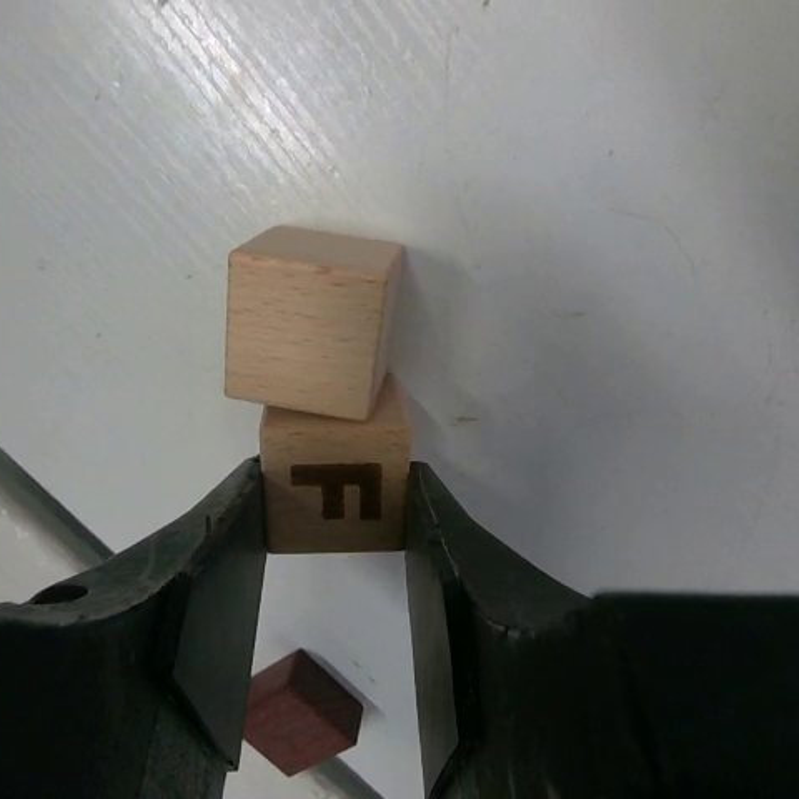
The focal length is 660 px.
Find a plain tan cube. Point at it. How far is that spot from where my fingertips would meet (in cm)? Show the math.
Where the fingertips would meet: at (338, 477), depth ≈ 14.9 cm
Plain tan cube: at (312, 295), depth ≈ 11.9 cm
Forward = object depth - fingertip depth = 11.9 - 14.9 = -3.0 cm
Right of the fingertips ≈ -0.4 cm
Down from the fingertips ≈ -3.7 cm
Total distance = sqrt(forward^2 + right^2 + down^2) = sqrt((-3.0)^2 + (-0.4)^2 + (-3.7)^2) = 4.8 cm
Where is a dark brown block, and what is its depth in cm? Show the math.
Location: (305, 719)
Edges: (263, 754), (333, 678)
Apparent span = sqrt((333 - 263)^2 + (754 - 678)^2) = 103 px
True span ≈ 3.2 cm
Distance from the camera = focal length * true span / apparent span = 660 * 3.2 / 103 = 20.5 cm
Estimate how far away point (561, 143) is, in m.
0.130
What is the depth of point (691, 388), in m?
0.146
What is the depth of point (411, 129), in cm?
13.3
